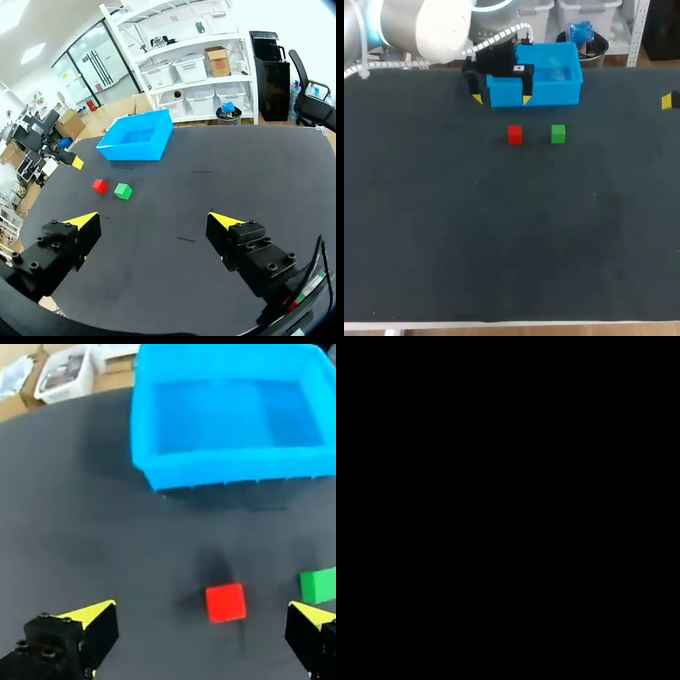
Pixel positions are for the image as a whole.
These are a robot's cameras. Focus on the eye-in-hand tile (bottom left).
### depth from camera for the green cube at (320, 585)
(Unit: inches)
7.5 in, roughly.

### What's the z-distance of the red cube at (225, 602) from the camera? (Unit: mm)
It's 186 mm away.

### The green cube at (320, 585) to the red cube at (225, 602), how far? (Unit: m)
Somewhere around 0.091 m.

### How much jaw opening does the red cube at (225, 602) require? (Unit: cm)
Close to 3.2 cm.

